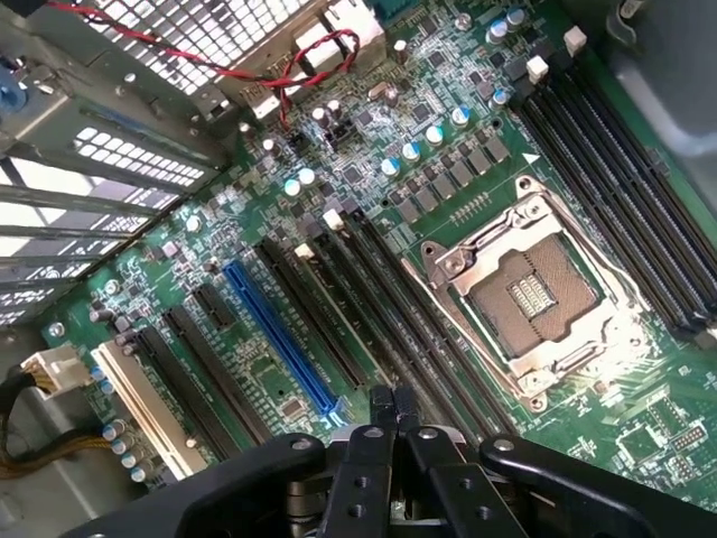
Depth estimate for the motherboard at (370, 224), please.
Approximately 21.7 cm
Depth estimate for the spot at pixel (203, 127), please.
Approximately 21.4 cm
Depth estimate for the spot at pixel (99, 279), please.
Approximately 24.0 cm
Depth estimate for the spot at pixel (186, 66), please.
Approximately 17.3 cm
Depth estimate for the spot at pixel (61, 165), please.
Approximately 14.4 cm
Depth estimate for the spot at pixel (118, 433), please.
Approximately 23.6 cm
